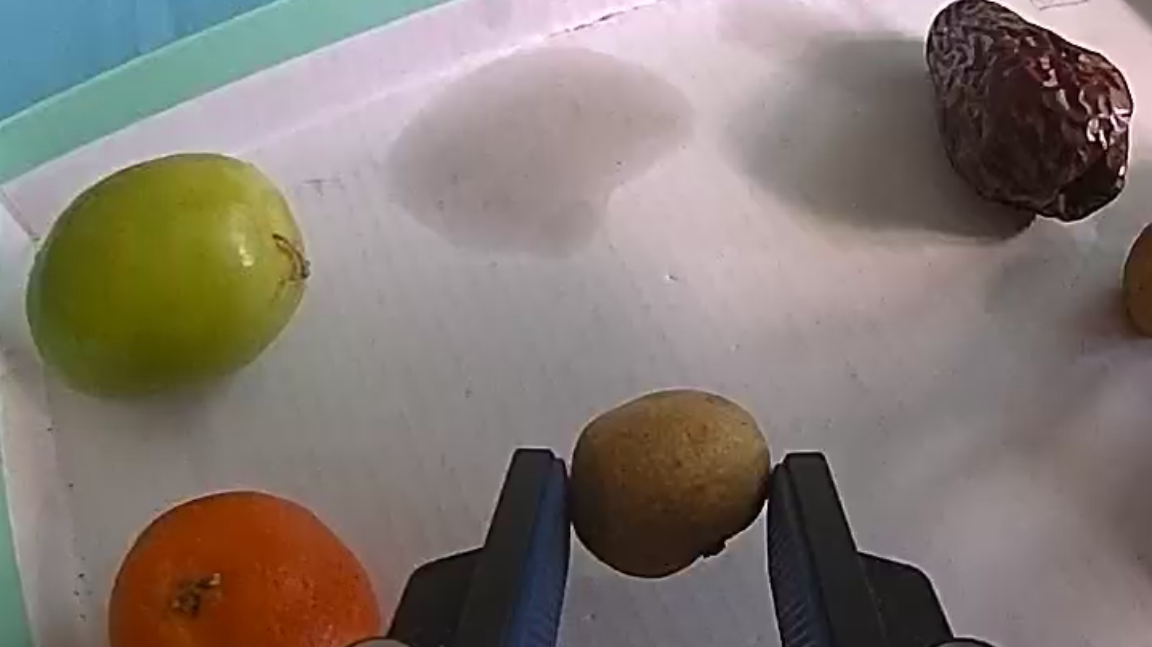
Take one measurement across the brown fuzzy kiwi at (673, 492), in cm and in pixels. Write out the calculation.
Actual span ~ 2.1 cm
Opposite edges: (630, 401), (704, 555)
Span in pixels = sqrt((704 - 630)**2 + (555 - 401)**2) = 171 px
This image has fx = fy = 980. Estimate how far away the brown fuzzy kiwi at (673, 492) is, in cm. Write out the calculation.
Distance from the camera = focal length * actual span / span in pixels = 980 * 2.1 / 171 = 12.0 cm
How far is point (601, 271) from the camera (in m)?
0.177
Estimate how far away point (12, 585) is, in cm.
12.3
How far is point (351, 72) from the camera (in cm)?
19.6
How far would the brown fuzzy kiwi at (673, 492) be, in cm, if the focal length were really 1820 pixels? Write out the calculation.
Distance from the camera = focal length * actual span / span in pixels = 1820 * 2.1 / 171 = 22.4 cm
